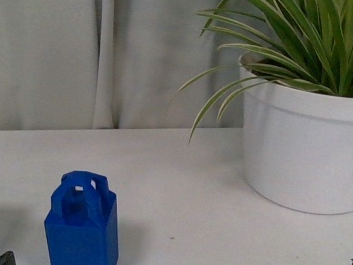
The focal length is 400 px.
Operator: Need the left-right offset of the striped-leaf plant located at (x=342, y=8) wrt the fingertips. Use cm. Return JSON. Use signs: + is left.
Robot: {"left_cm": -16.2}
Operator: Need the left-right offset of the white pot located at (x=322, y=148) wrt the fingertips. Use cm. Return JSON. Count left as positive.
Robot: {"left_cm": -15.6}
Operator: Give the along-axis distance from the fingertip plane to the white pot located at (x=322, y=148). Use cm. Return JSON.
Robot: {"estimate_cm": 25.0}
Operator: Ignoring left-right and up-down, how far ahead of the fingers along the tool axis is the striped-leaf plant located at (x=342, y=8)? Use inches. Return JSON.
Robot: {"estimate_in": 11.3}
